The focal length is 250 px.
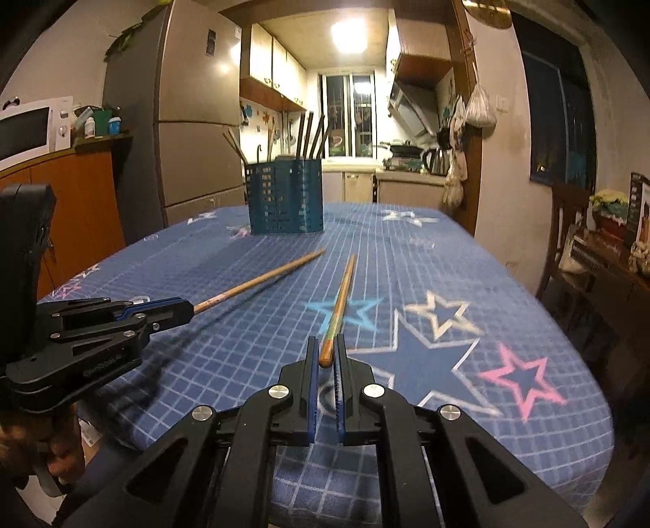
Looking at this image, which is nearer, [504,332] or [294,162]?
[504,332]

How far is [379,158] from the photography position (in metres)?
3.128

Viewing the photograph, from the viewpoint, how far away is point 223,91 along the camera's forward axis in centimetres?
91.5

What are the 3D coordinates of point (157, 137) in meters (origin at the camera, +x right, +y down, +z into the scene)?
(-0.629, -0.526, 0.676)

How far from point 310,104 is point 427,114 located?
1.896m

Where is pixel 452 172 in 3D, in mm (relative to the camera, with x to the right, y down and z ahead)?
(730, -592, 1200)

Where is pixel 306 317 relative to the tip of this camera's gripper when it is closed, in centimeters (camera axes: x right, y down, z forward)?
(-1.6, -0.1, 8.5)

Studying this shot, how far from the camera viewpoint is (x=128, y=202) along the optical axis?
846 mm

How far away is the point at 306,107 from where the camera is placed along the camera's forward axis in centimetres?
281.4

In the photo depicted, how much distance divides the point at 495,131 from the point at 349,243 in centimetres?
127.7

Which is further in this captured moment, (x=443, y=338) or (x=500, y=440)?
(x=443, y=338)

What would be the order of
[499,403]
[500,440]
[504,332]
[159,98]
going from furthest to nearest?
[159,98] → [504,332] → [499,403] → [500,440]

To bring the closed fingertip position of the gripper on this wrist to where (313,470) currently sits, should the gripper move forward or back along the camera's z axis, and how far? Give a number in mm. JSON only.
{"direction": "back", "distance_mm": 37}

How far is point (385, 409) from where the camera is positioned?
7.1 centimetres

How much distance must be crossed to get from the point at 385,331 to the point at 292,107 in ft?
10.853

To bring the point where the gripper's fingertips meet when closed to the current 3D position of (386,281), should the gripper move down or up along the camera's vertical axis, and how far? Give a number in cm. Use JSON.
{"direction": "up", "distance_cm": 3.1}

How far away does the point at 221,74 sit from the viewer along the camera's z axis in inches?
33.66

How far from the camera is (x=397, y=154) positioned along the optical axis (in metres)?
1.939

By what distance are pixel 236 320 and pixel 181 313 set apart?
0.186 feet

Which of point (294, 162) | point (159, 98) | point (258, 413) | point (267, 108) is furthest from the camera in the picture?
point (267, 108)

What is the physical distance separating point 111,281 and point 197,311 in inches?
10.52

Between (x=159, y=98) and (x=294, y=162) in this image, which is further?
(x=159, y=98)

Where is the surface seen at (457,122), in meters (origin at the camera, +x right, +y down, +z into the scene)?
(0.743, -0.861, 1.052)

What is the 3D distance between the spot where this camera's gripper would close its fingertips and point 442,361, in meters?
0.088

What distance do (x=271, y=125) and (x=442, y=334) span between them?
3336 mm

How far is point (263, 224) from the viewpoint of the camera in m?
0.450

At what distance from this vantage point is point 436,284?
25.7 cm
